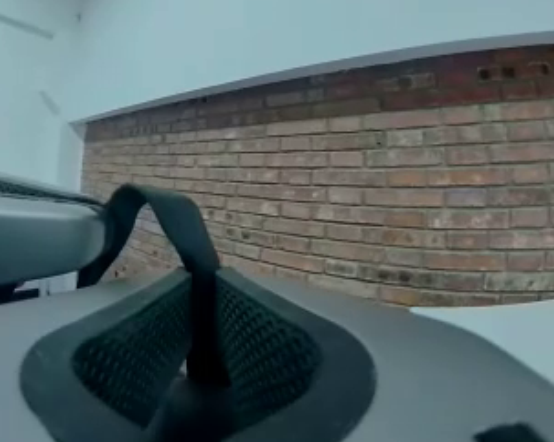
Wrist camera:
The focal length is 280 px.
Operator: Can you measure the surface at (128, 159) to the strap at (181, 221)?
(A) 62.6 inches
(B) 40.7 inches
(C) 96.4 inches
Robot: A
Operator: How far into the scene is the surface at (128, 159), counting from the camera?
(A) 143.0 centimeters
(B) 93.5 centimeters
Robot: A
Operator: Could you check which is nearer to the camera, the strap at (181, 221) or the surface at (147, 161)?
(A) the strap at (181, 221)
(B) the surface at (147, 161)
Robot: A
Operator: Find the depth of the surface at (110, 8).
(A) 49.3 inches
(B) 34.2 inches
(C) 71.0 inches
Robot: A
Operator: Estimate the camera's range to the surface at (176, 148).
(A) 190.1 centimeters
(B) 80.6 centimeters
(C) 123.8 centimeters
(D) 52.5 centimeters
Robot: C
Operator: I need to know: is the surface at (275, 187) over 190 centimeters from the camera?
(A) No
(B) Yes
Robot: A
